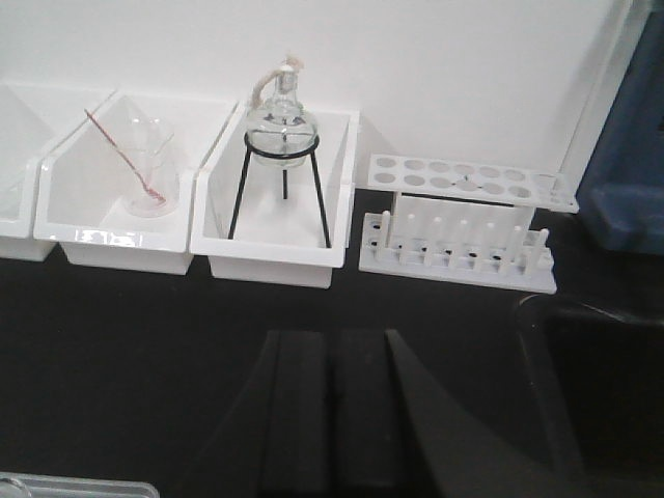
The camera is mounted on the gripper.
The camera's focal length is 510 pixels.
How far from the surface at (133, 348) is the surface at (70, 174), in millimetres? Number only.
207
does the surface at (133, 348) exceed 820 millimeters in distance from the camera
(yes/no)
no
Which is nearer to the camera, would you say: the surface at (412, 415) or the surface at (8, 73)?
surface at (412, 415)
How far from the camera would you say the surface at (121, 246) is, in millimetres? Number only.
518
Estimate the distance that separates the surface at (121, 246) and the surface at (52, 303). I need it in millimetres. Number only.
94
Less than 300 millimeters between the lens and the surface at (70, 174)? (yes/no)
no
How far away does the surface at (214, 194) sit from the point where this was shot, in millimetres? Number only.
542
